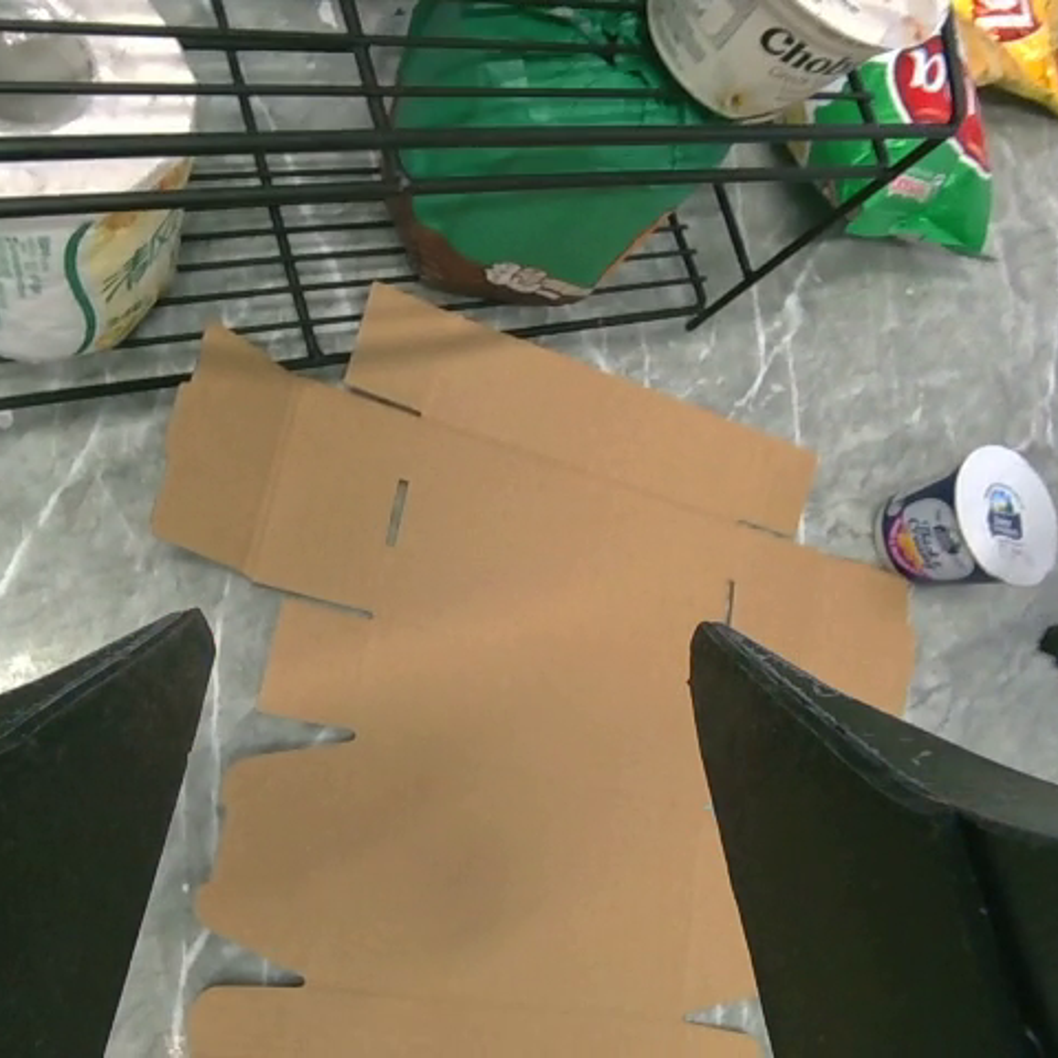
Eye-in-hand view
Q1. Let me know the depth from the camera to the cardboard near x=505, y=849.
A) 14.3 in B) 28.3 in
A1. A

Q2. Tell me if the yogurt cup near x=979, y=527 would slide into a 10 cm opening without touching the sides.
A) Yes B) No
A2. A

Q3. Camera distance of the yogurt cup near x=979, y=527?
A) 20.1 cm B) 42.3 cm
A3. B

